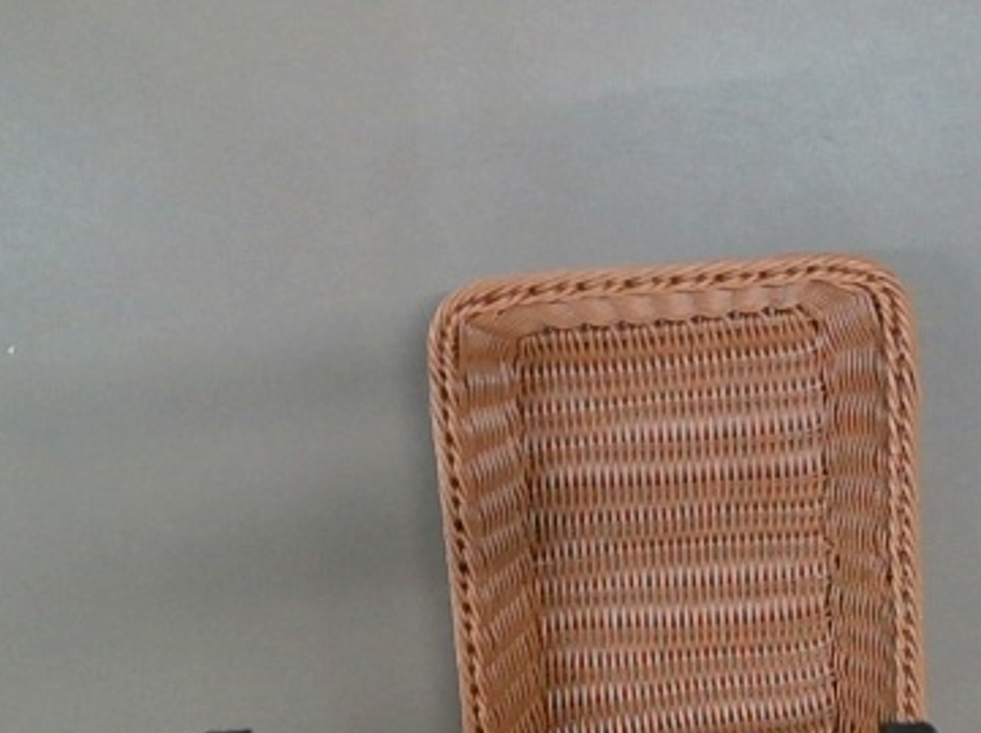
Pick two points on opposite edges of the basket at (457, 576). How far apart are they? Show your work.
Real span ≈ 24.3 cm
Edges: (453, 592), (917, 563)
Apparent span = √((917 − 453)² + (592 − 563)²) = 465 px
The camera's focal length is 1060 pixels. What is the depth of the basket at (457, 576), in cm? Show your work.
Depth = focal length × real span / apparent span = 1060 × 24.3 / 465 = 55.4 cm
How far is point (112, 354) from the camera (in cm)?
59.6
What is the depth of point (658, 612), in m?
0.608
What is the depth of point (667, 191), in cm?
57.7
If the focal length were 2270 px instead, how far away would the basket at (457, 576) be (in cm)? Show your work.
Depth = focal length × real span / apparent span = 2270 × 24.3 / 465 = 118.6 cm
